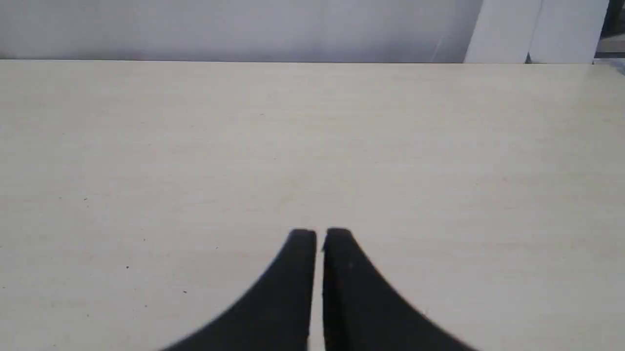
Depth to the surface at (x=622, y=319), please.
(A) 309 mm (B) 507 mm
A
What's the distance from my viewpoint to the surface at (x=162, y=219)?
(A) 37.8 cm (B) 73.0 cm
A
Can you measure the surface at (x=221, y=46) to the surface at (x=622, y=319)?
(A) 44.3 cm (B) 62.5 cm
B
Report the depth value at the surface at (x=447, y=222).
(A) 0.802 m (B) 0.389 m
B
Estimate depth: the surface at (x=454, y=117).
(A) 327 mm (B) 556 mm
B
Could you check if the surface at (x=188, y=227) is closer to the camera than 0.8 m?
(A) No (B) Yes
B
